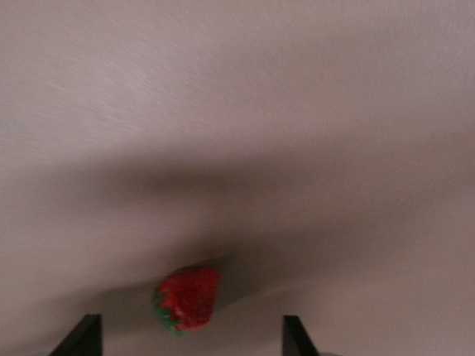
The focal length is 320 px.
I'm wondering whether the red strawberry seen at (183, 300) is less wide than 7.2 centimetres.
Yes
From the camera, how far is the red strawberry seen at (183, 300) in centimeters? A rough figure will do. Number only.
16
